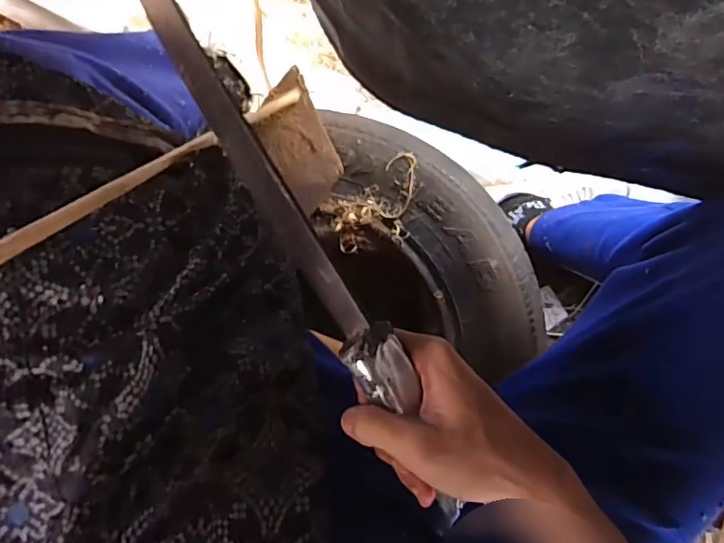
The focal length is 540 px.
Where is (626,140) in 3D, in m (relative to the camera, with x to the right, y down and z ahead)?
(0.213, -0.105, 0.411)

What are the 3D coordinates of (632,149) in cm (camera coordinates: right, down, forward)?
(22.7, -10.3, 42.7)

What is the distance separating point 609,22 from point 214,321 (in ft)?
0.925

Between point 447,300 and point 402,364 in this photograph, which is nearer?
point 402,364

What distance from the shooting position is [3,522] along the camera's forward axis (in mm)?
348

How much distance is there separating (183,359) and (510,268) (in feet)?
1.347

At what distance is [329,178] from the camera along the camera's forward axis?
0.591 m

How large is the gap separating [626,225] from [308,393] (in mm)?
411

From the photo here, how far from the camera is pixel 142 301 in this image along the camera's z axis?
1.140ft

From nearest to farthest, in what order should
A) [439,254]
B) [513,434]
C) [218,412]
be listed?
[513,434]
[218,412]
[439,254]

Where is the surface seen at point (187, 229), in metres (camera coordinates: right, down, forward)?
(-0.114, -0.029, 0.373)

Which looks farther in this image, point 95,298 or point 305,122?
point 305,122

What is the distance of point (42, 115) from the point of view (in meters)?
0.359

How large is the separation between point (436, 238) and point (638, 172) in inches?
9.70

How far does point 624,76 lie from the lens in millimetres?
290

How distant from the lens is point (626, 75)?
28.7 cm

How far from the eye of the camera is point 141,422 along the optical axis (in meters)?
0.321

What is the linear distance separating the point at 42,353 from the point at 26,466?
65mm

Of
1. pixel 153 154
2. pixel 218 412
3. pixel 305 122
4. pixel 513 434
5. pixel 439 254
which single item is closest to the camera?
pixel 513 434

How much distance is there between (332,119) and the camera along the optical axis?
648mm

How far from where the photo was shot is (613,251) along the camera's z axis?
22.78 inches

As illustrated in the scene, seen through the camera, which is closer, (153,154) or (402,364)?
(402,364)

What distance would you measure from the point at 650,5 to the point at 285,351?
28.3 centimetres
